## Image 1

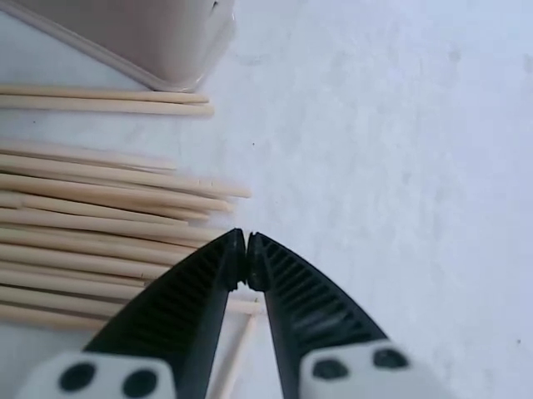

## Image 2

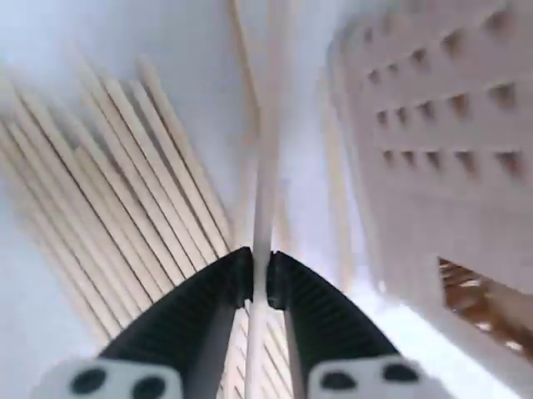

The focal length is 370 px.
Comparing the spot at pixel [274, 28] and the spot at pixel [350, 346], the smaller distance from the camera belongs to the spot at pixel [350, 346].
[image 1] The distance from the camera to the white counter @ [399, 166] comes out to 203 mm.
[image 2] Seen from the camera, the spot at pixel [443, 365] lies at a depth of 205 mm.
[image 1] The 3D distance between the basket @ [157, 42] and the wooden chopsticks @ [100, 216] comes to 79 mm.
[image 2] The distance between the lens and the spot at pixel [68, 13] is 145 mm.
